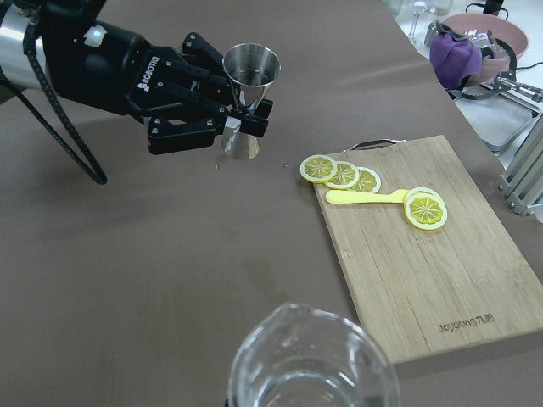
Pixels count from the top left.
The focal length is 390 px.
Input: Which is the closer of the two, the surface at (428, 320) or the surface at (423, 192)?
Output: The surface at (428, 320) is in front.
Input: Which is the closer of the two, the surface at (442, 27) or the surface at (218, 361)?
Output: The surface at (218, 361) is in front.
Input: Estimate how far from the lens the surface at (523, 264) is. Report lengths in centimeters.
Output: It's 51.5 cm away.
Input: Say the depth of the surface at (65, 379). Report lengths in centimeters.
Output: Approximately 45.8 cm.
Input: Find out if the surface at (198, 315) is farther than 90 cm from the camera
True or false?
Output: false
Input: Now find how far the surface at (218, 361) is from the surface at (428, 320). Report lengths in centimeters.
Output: roughly 25.7 cm
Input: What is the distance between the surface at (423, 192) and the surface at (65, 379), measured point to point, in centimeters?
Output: Roughly 52.7 cm in a straight line.
